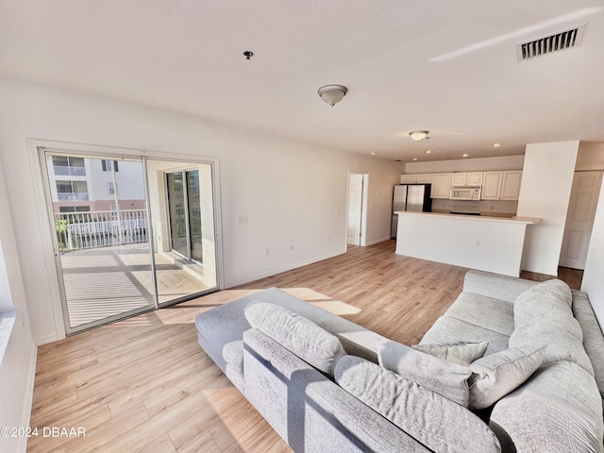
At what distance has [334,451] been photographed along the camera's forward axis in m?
1.12

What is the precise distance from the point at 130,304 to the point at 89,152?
1901 mm

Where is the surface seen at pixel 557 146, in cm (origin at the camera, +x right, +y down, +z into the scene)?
(454, -142, 447)

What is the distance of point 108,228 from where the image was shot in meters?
3.38

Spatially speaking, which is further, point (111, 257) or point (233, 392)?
point (111, 257)

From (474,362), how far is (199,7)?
2.34 m

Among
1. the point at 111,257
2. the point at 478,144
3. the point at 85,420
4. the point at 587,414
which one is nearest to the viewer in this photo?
the point at 587,414

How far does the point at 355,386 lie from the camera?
46.1 inches

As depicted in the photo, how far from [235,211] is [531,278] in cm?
533

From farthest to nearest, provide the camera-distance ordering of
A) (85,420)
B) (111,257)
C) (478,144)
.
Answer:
(478,144) > (111,257) > (85,420)

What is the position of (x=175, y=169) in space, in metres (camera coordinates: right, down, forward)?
(-2.22, -1.00, 4.39)

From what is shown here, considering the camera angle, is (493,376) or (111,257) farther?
(111,257)

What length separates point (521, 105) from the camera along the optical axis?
8.72 feet

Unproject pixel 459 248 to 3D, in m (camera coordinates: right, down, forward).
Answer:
(3.34, 0.47, 5.34)

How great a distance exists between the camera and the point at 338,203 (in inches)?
229

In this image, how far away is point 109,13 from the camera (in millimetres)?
1387

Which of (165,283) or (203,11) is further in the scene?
(165,283)

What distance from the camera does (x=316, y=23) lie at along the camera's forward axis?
144 centimetres

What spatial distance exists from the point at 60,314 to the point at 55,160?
5.21ft

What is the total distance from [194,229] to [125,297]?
153 centimetres

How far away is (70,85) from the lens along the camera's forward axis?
2.33 m

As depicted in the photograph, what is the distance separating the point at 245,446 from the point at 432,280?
394 cm

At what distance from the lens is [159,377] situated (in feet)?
6.95
